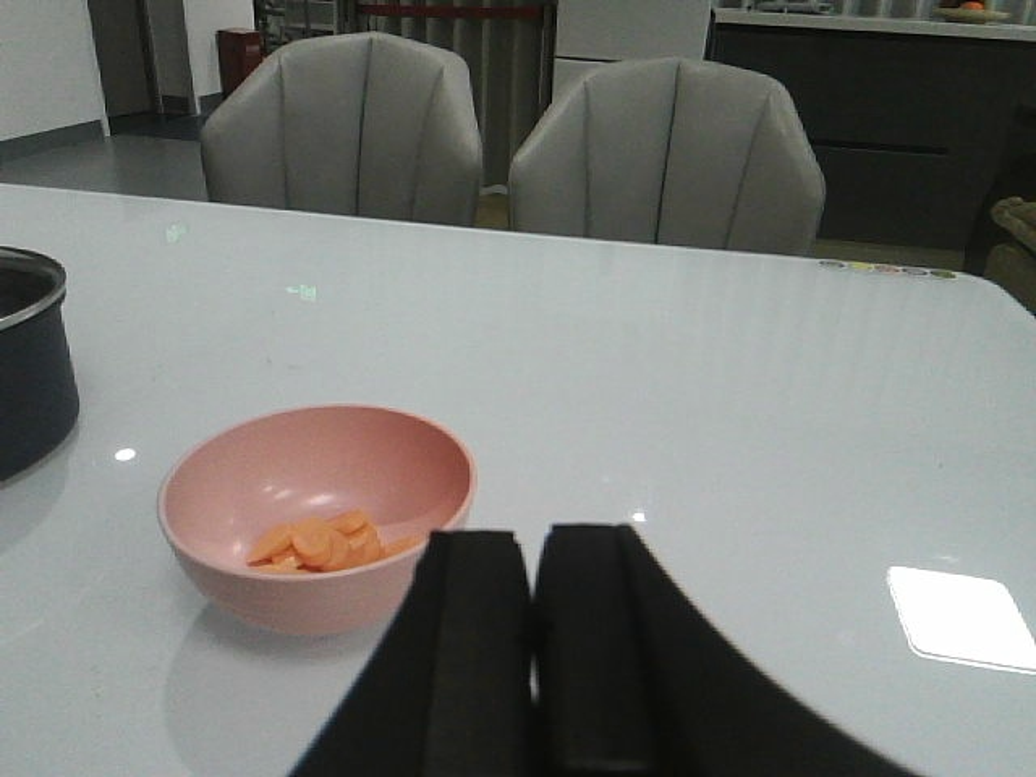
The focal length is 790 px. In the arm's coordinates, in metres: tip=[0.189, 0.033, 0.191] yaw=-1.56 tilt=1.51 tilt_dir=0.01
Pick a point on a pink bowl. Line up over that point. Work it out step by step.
Pink bowl: at (288, 465)
Spot straight below the gripper: (533, 588)
Gap right in the image ≈ -0.119 m
Gap up in the image ≈ 0.259 m
Image right, in the arm's axes = (cos(yaw), sin(yaw)) = (cos(-1.56), sin(-1.56)) = (0.011, -1.000)
Image up, in the arm's axes = (-sin(yaw), cos(yaw)) = (1.000, 0.011)
Move = gap right × image right + gap up × image up = -0.119 × (0.011, -1.000) + 0.259 × (1.000, 0.011) = (0.258, 0.122) m
Target = tip + move = (0.189, 0.033) + (0.258, 0.122) = (0.447, 0.155) m
Length of the move = √(0.258² + 0.122²) = 0.285 m
Lined up before the move (within 0.02 m)? 0.285 ≥ 0.02, so no
